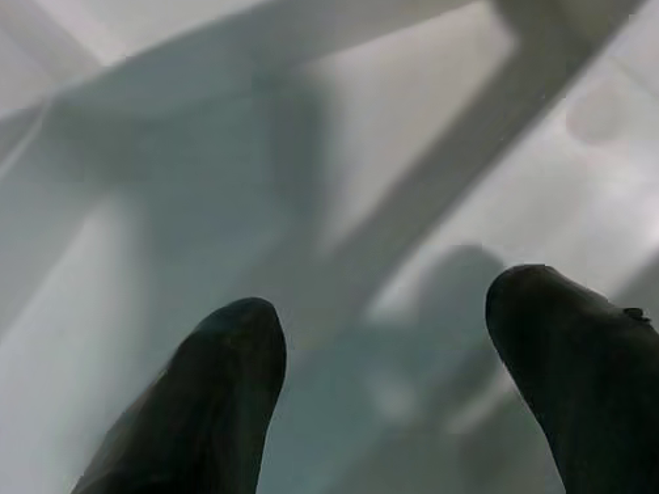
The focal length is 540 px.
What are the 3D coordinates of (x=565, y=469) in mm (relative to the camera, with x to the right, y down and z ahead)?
(33, 32, 74)

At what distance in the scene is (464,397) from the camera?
11.4 cm

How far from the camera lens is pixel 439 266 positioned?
4.50 inches

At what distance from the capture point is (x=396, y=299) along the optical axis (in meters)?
0.119

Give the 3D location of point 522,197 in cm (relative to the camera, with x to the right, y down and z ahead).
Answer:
(4.4, -1.1, 11.9)

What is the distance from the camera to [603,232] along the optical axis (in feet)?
0.351

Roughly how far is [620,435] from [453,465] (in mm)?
66

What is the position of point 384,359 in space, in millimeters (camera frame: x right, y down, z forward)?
(12, 25, 119)

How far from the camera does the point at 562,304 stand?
0.083 metres

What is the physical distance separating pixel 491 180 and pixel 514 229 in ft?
0.044

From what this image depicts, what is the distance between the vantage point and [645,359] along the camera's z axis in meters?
0.066

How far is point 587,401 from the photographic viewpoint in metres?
0.070

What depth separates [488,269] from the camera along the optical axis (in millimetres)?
113

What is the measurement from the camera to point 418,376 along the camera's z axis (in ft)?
0.389

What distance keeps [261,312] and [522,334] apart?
0.167ft
